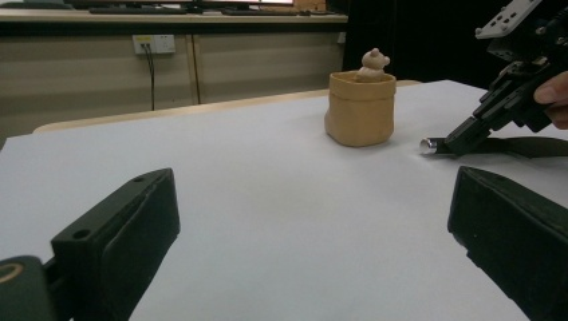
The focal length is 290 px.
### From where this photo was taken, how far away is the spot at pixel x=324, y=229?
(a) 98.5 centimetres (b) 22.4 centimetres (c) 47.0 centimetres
(b) 22.4 centimetres

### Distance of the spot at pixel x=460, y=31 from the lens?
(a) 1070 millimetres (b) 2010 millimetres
(a) 1070 millimetres

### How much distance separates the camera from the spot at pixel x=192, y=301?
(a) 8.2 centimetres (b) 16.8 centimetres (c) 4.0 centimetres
(b) 16.8 centimetres

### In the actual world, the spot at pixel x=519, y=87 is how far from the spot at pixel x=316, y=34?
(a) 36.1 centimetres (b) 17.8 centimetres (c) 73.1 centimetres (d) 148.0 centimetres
(d) 148.0 centimetres

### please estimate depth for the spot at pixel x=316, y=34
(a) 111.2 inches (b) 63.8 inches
(b) 63.8 inches

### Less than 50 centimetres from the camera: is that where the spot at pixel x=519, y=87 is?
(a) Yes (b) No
(a) Yes

